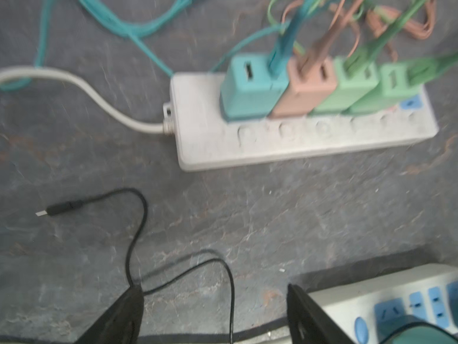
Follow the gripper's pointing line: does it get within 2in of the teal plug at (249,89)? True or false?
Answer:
false
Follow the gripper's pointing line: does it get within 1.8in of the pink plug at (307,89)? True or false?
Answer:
false
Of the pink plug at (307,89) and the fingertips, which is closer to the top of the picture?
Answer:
the pink plug at (307,89)
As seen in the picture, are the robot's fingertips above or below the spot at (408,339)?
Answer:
above
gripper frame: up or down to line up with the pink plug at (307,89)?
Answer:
up
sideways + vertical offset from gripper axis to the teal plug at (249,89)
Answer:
right 0.9in, up 3.1in
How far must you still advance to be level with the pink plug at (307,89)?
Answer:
~3.7in
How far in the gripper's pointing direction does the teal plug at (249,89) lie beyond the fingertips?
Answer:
~3.2in
